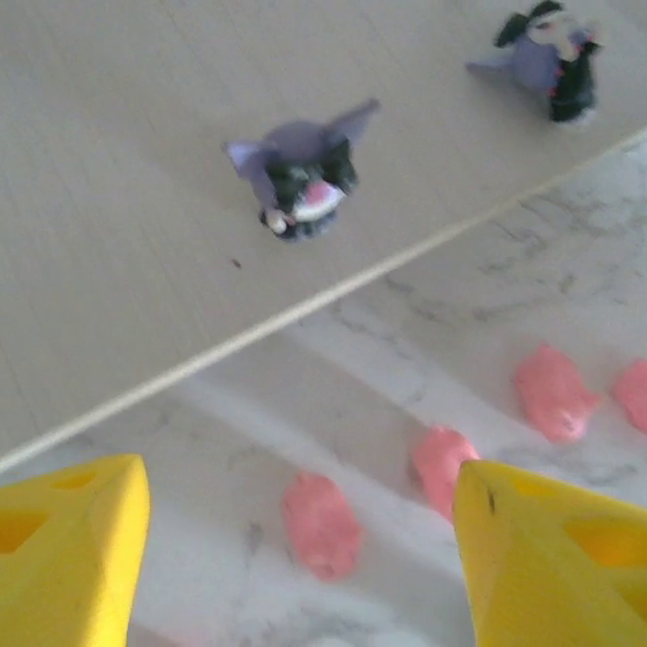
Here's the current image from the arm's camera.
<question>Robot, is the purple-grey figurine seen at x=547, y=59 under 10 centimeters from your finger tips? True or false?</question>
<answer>false</answer>
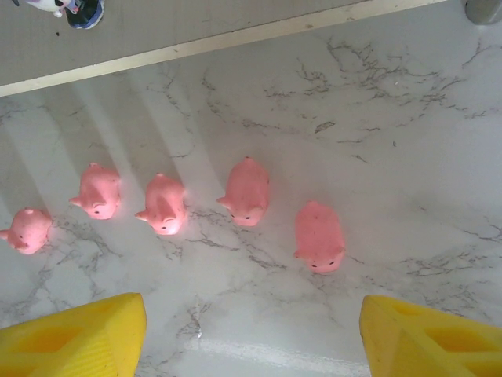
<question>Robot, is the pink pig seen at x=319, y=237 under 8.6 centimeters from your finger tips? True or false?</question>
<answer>false</answer>
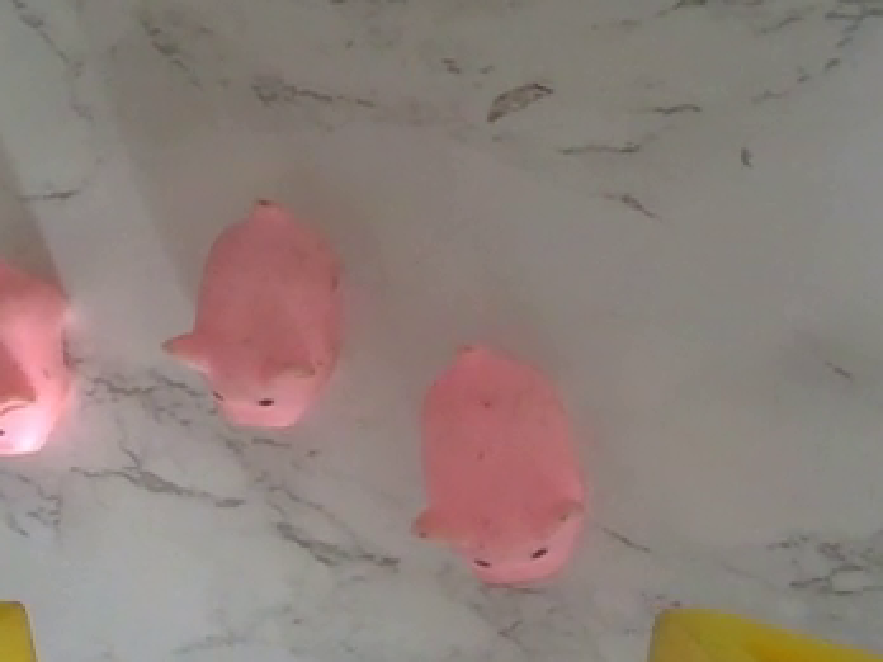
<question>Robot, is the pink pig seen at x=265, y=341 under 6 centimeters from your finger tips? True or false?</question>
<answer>false</answer>
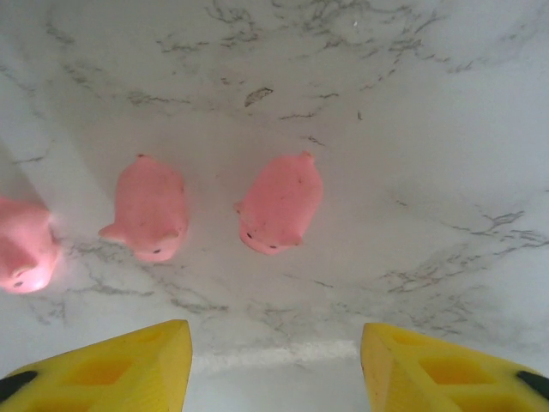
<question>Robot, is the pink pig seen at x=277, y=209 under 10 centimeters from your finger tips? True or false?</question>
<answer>true</answer>
